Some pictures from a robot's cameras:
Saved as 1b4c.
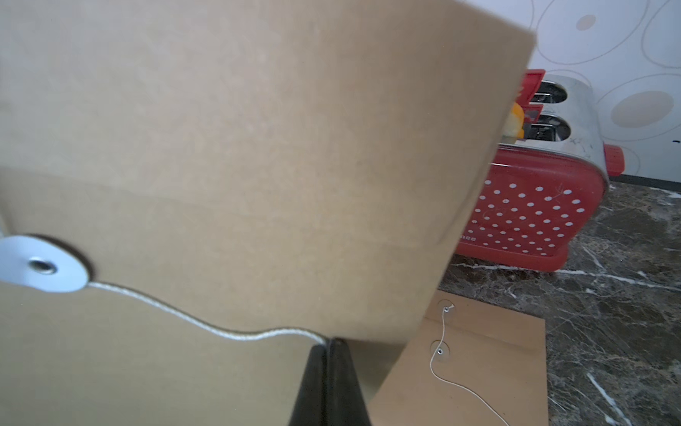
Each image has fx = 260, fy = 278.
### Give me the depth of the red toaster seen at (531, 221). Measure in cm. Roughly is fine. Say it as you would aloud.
thirty-two centimetres

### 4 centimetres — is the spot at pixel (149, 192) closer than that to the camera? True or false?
false

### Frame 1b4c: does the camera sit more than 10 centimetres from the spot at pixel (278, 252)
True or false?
false

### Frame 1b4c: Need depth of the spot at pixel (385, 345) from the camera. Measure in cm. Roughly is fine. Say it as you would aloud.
nine centimetres

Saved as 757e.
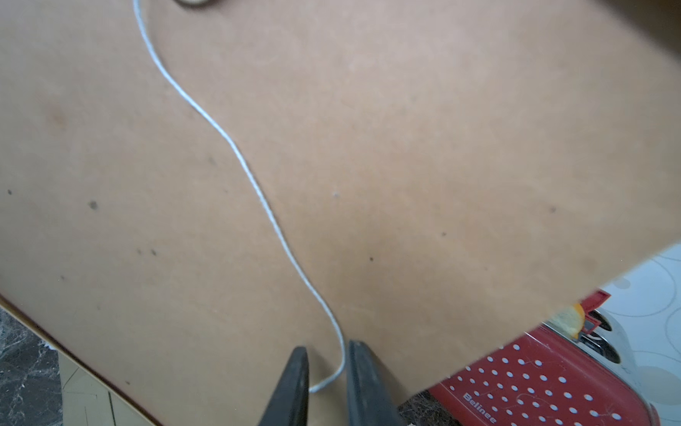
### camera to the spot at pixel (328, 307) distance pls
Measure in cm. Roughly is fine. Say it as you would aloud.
nine centimetres

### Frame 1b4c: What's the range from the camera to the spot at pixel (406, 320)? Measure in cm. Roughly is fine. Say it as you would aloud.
eight centimetres

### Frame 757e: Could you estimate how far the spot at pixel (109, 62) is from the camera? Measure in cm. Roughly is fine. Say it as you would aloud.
eight centimetres

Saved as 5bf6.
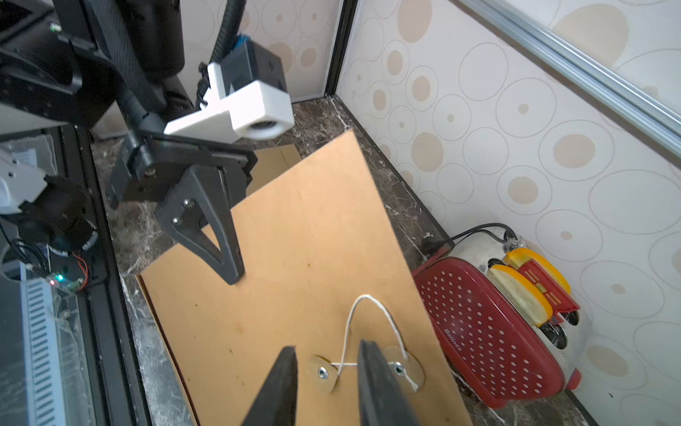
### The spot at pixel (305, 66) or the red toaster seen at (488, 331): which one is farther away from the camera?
the spot at pixel (305, 66)

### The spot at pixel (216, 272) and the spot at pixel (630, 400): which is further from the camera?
the spot at pixel (630, 400)

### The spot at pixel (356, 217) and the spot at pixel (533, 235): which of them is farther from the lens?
the spot at pixel (533, 235)

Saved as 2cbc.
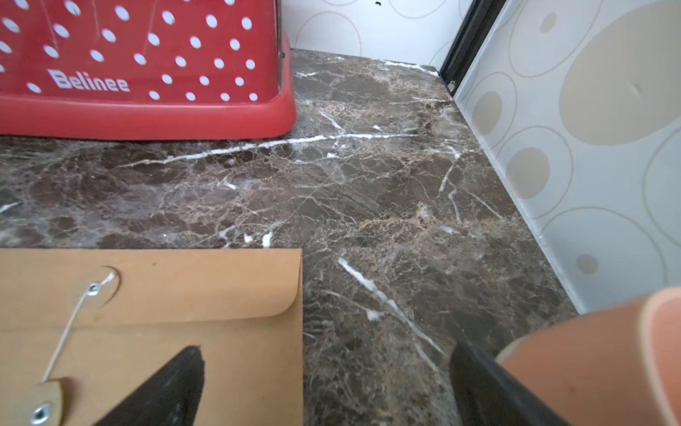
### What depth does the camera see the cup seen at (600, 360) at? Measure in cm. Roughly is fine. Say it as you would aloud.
ten centimetres

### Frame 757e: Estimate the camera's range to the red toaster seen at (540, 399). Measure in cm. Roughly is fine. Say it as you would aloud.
thirty-two centimetres

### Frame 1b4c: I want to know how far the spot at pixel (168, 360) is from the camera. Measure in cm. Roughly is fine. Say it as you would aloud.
eleven centimetres

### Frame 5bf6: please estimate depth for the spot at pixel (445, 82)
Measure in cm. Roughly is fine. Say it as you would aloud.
sixty-three centimetres

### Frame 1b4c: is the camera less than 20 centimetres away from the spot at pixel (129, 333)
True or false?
true

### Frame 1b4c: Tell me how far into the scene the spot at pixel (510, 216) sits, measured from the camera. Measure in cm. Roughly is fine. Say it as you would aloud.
thirty-three centimetres

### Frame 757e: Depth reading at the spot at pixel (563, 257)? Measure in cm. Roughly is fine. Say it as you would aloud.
seven centimetres

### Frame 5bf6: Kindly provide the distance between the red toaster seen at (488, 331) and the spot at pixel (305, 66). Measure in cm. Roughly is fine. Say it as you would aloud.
eighty-three centimetres

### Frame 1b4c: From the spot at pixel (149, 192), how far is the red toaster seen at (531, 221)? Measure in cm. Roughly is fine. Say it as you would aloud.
thirty-eight centimetres

